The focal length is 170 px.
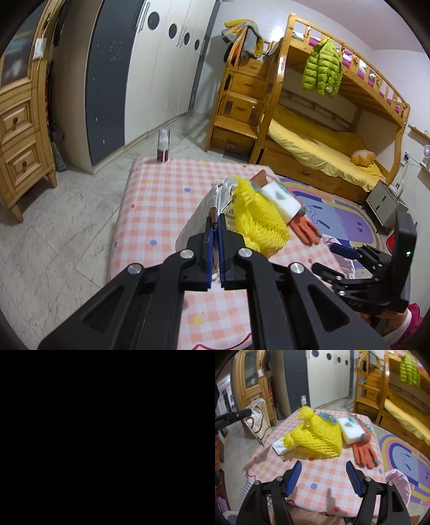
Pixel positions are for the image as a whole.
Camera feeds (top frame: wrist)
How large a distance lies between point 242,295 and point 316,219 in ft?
3.771

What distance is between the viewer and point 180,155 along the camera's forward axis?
4.588ft

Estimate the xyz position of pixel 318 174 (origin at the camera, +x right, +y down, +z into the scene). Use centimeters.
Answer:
(101.6, -7.7, 139.9)

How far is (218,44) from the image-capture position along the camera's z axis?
2.021 meters

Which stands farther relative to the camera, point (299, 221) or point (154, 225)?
point (299, 221)

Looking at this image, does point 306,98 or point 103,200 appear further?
point 306,98

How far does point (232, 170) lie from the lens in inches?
20.28

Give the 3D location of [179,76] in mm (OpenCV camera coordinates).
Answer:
(-424, -1255, 1665)

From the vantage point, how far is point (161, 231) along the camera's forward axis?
28.1cm

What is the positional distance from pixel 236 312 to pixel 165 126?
2019 mm

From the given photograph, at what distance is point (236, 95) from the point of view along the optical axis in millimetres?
1563

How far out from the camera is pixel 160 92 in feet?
4.738

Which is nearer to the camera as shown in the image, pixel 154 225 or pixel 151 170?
pixel 154 225

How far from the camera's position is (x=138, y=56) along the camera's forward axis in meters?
0.859

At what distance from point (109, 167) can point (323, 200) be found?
1845mm

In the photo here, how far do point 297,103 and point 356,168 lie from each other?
1.438 metres

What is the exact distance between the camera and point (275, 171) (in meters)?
1.489

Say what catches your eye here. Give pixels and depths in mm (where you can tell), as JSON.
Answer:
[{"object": "wooden cabinet", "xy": [19, 135]}, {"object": "pump bottle", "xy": [162, 147], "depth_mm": 434}, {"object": "bunk bed", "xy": [322, 150], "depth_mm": 1448}]
